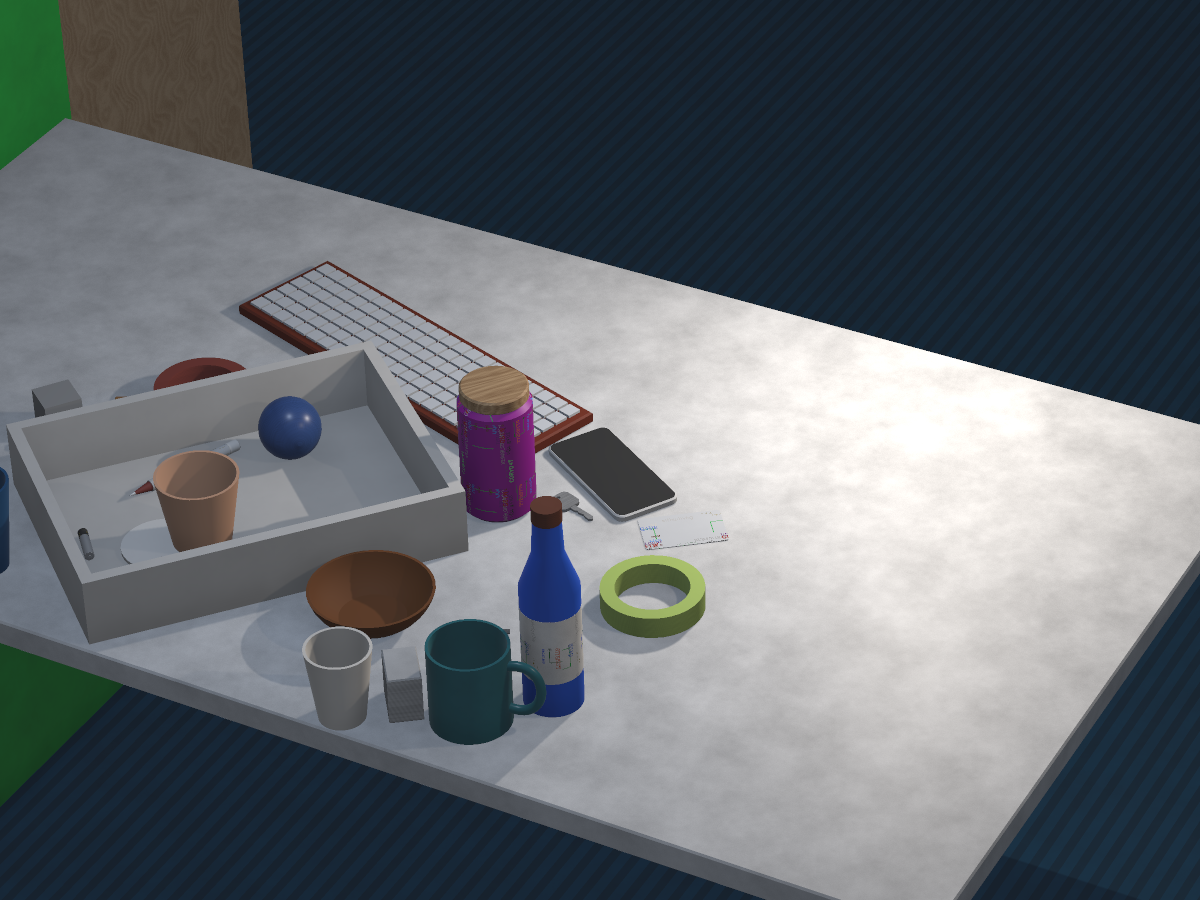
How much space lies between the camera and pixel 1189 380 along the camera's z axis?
5.955 m

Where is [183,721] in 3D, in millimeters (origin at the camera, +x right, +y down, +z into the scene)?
(-541, 352, 5369)

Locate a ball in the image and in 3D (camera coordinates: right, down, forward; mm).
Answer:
[289, 427], at (-324, -23, 4311)

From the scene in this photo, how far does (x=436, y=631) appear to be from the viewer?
396.3cm

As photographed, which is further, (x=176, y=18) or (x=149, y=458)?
(x=176, y=18)

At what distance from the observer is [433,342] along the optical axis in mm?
4506

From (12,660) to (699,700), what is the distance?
143.0 centimetres

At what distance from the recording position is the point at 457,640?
13.077 ft

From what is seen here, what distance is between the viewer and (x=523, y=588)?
154.45 inches

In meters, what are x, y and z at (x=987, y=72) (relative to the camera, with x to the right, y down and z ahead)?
(0.627, -0.611, 6.696)

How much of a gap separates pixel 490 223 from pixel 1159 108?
1103 mm

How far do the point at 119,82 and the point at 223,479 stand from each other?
1.822m

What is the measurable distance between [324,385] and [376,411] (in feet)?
0.203

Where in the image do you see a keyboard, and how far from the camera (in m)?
(403, 344), 4.504 m

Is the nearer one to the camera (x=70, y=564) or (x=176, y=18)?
(x=70, y=564)

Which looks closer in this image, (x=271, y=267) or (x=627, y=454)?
(x=627, y=454)

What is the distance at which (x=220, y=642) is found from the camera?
13.461 feet

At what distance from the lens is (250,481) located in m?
4.323

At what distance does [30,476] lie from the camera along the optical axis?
421.7cm
